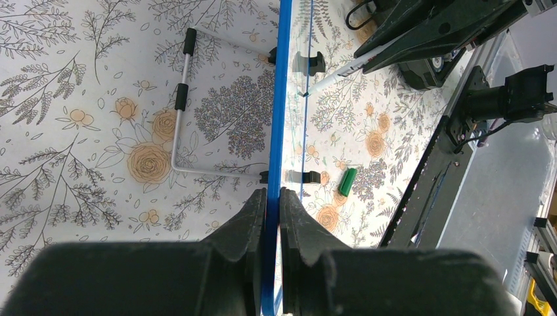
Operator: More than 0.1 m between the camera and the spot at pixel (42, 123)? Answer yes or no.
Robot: yes
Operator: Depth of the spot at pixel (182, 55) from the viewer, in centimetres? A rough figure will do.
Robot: 29 cm
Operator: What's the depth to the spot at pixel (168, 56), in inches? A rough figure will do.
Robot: 11 in
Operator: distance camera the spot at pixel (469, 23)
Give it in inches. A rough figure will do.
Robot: 7 in
